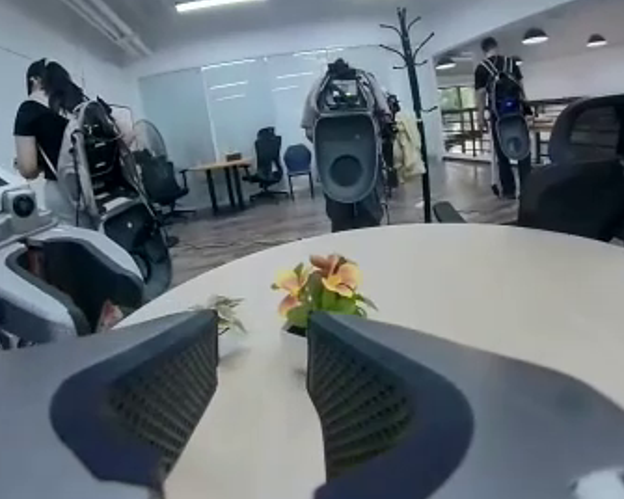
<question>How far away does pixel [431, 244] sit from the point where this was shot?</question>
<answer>24.8 inches.</answer>
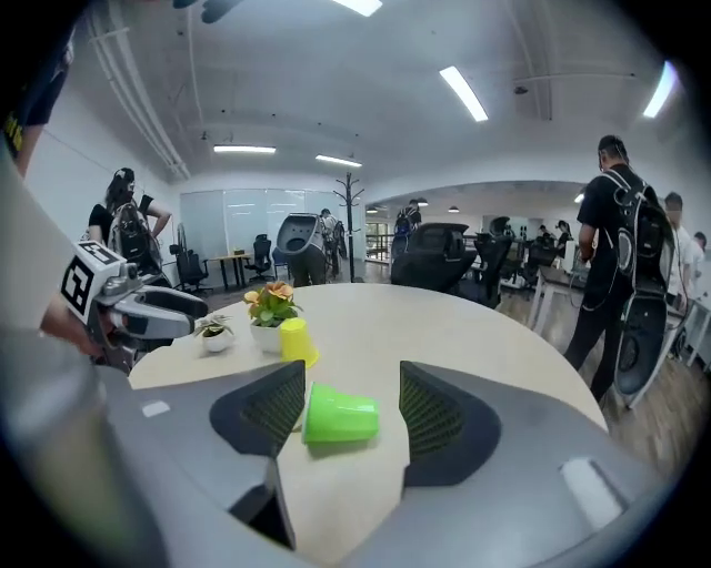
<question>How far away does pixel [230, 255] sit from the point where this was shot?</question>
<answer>128.5 inches.</answer>
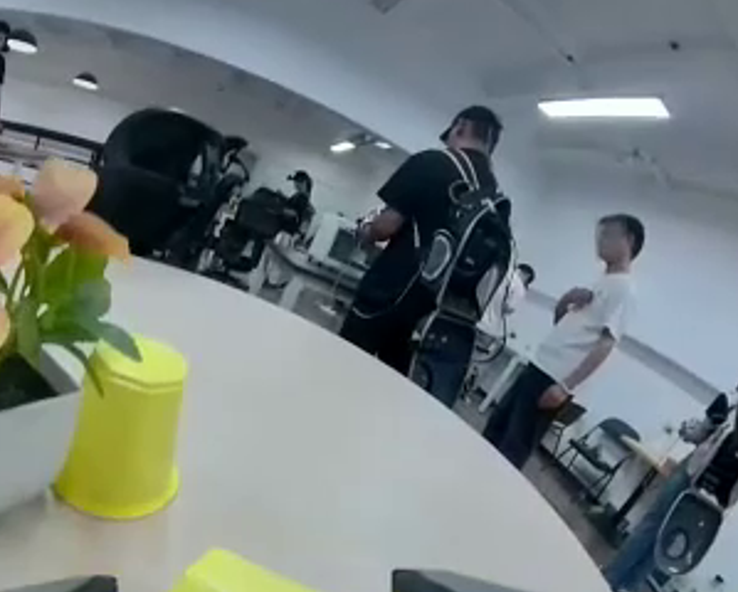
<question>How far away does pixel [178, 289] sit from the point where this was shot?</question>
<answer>21.4 inches.</answer>
